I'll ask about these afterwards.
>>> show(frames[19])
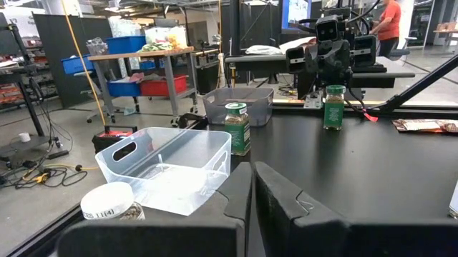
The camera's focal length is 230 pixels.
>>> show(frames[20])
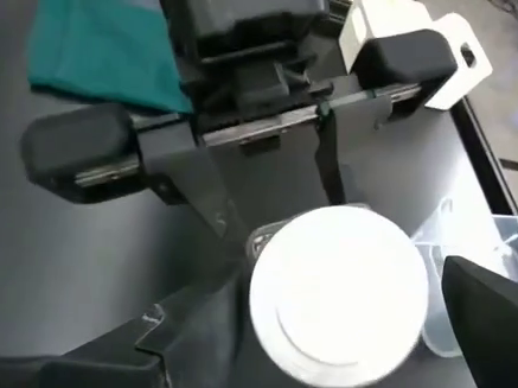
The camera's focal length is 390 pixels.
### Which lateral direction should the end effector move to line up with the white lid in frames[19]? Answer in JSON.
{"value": "left"}

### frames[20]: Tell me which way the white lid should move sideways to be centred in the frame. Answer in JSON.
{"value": "left"}

